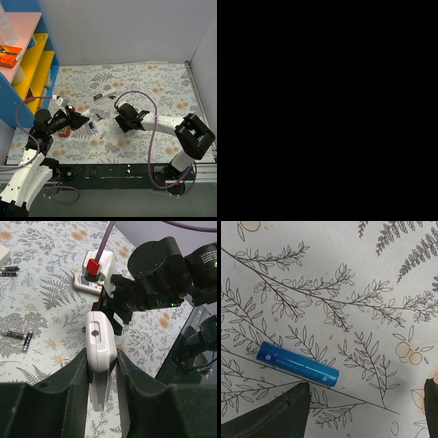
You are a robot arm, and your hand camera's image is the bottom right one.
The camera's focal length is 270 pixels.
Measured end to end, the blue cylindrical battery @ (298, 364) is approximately 4.5 cm.
